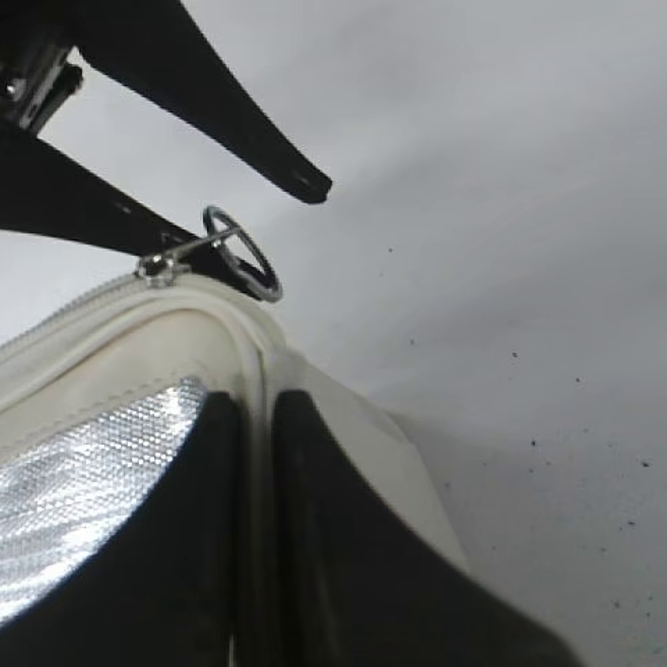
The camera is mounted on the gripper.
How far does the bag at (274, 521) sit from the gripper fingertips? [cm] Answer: 2.7 centimeters
